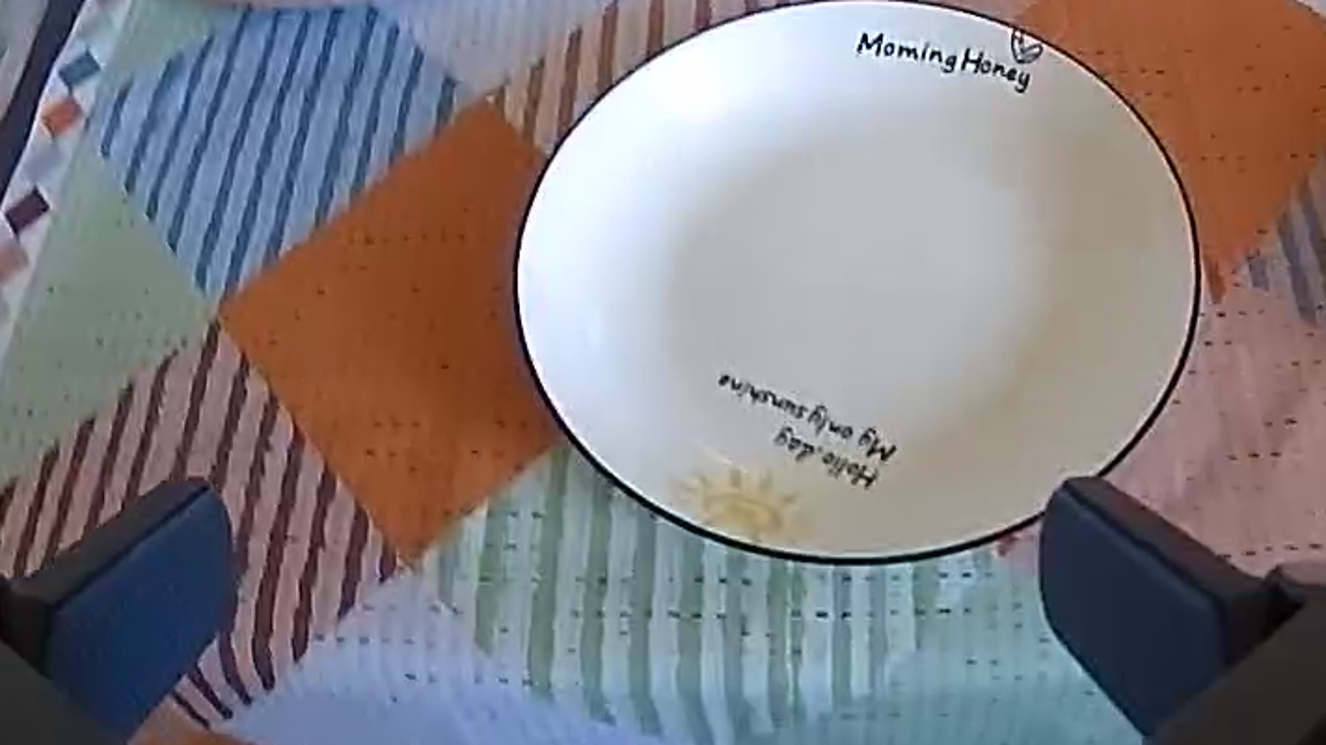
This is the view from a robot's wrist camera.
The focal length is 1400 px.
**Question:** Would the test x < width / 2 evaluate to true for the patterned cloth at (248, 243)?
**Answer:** yes

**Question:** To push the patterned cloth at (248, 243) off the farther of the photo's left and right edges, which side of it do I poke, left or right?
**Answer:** left

